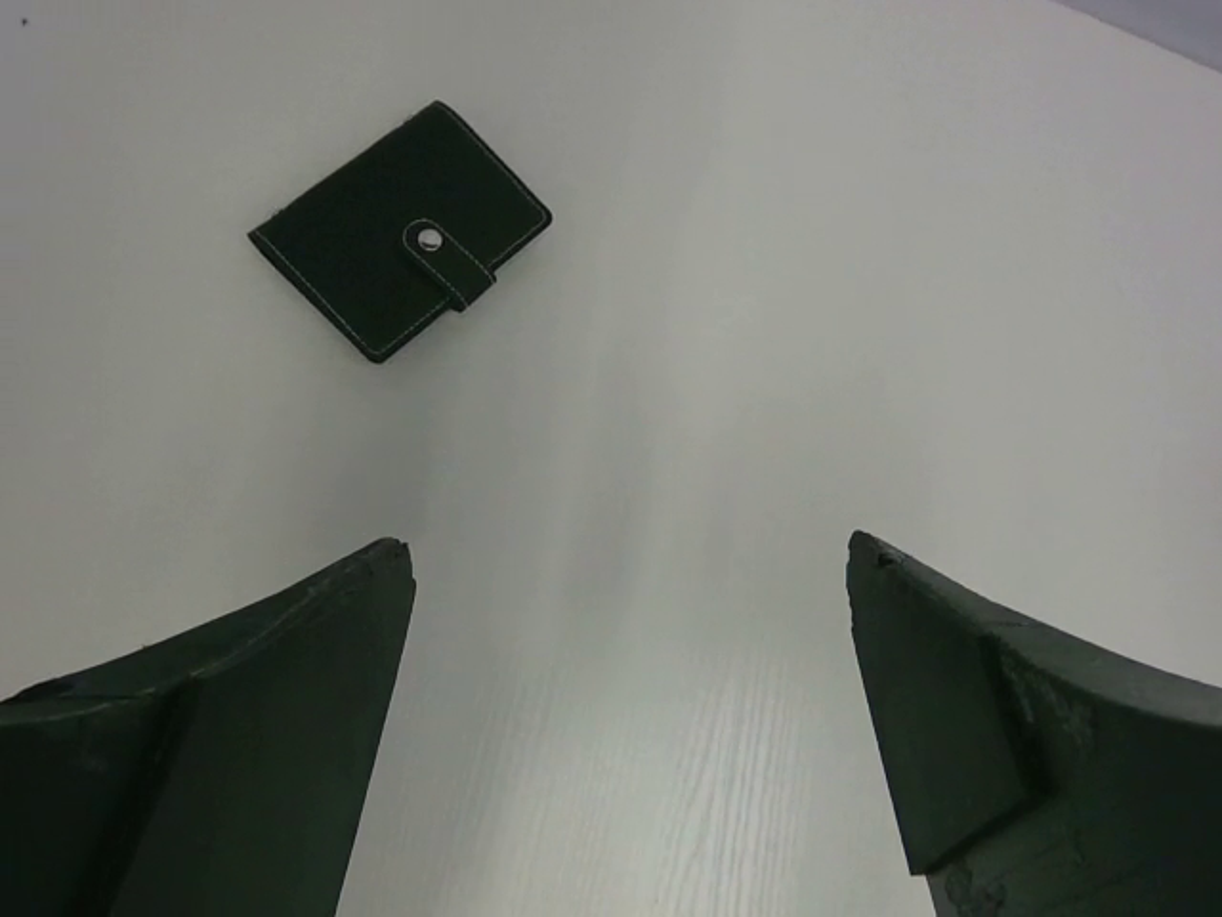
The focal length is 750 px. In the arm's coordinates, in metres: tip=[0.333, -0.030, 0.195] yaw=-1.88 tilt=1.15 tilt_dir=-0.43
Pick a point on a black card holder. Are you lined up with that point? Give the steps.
Black card holder: at (401, 237)
Where the gripper would land if lowered vertically: (520, 612)
Gap right in the image ≈ -0.059 m
Gap up in the image ≈ 0.155 m
Image right, in the arm's axes = (cos(yaw), sin(yaw)) = (cos(-1.88), sin(-1.88)) = (-0.304, -0.953)
Image up, in the arm's axes = (-sin(yaw), cos(yaw)) = (0.953, -0.304)
Move = gap right × image right + gap up × image up = -0.059 × (-0.304, -0.953) + 0.155 × (0.953, -0.304) = (0.166, 0.009) m
New position = tip + move = (0.333, -0.030) + (0.166, 0.009) = (0.499, -0.021) m
Distance to move = √(0.166² + 0.009²) = 0.166 m
Lined up (within 0.02 m)? 0.166 ≥ 0.02, so no
